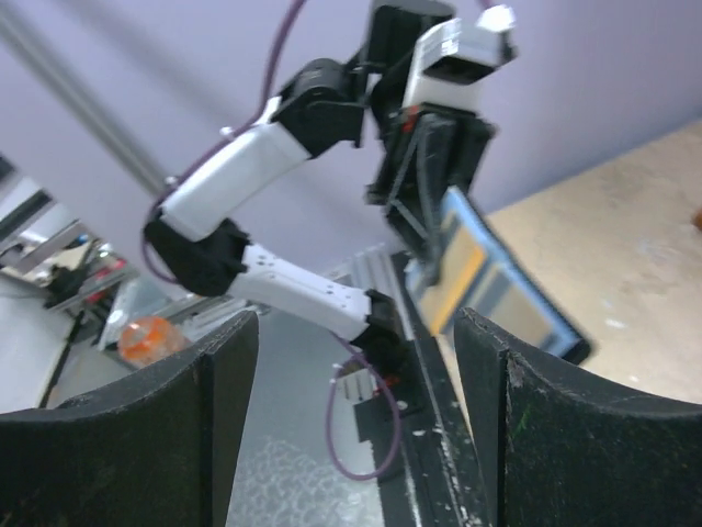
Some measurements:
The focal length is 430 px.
Q1. If I'm looking through this camera, how far away is the card holder near x=499, y=288?
A. 6 centimetres B. 9 centimetres C. 16 centimetres D. 27 centimetres
A1. D.

Q2. How much distance separates the camera from the credit card near x=461, y=278?
A. 15 centimetres B. 21 centimetres C. 30 centimetres D. 42 centimetres
A2. C.

Q3. depth check: pixel x=359, y=43 beyond pixel x=200, y=418?
A. No B. Yes
A3. B.

Q4. Judging by depth only, is pixel x=364, y=268 nearer to the viewer than pixel x=449, y=280?
A. Yes B. No
A4. B.

Q5. For pixel x=373, y=20 and pixel x=518, y=407, whose distance to the camera is larger?
A. pixel x=373, y=20 B. pixel x=518, y=407
A5. A.

